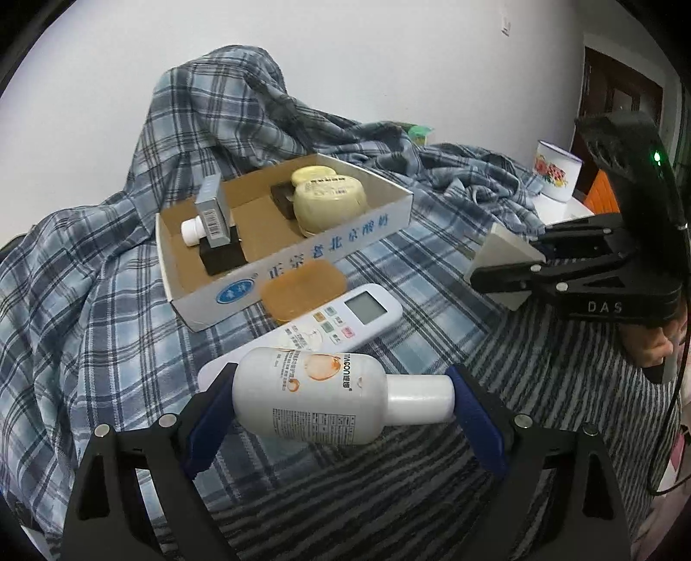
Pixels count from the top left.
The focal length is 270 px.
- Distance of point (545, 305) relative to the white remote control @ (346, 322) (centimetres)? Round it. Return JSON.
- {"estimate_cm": 14}
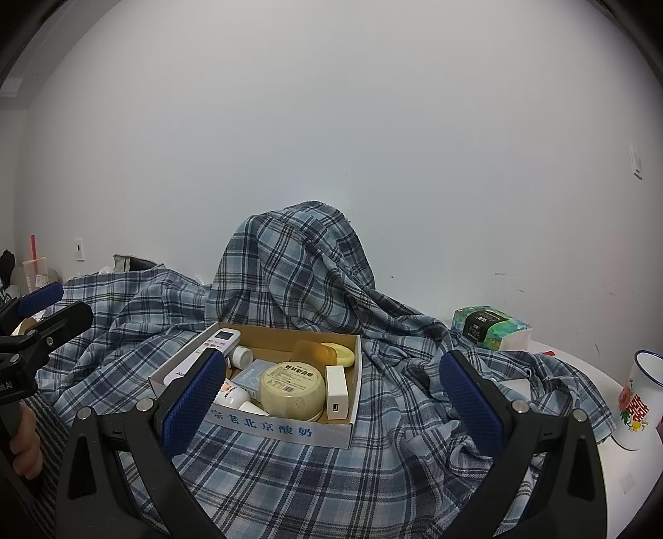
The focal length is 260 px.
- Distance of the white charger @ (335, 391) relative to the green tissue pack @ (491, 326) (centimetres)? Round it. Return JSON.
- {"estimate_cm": 29}
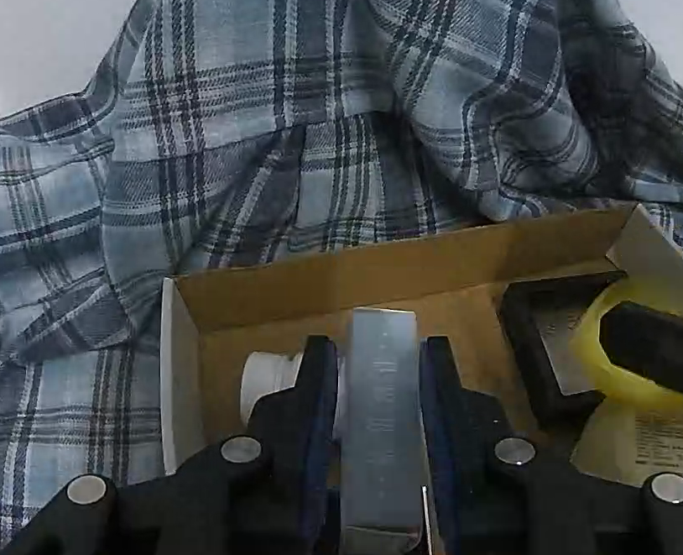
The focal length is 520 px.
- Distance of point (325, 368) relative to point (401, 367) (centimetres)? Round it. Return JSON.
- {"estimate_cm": 3}
